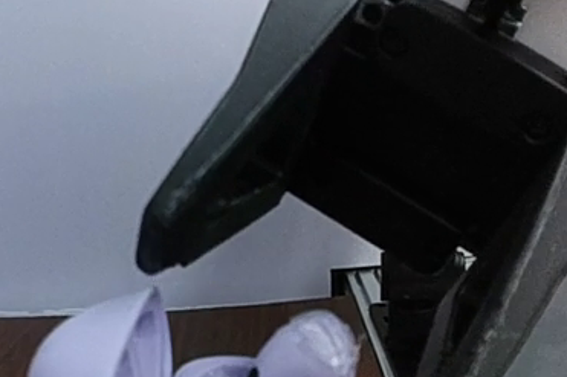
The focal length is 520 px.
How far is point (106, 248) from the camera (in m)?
0.760
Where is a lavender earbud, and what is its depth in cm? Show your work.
Pixel: (306, 365)
Edges: (255, 362), (356, 362)
Span in pixels = 356 - 255 = 101 px
True span ≈ 1.6 cm
Distance = focal length × true span / span in pixels = 520 × 1.6 / 101 = 8.2 cm
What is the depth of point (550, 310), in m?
0.559
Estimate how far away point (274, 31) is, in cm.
10.3
